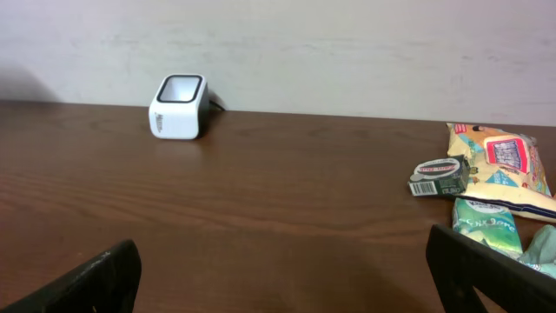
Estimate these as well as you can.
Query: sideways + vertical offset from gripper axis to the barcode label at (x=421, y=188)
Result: 18.7cm to the right and 11.8cm down
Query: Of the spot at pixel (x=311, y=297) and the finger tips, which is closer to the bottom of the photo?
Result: the spot at pixel (x=311, y=297)
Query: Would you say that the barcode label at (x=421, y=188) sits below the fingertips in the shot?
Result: no
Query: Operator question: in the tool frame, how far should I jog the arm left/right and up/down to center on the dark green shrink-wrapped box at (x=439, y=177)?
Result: 20.0cm to the right and 9.8cm down
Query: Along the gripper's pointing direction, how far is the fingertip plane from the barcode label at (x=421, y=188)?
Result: roughly 24.2cm
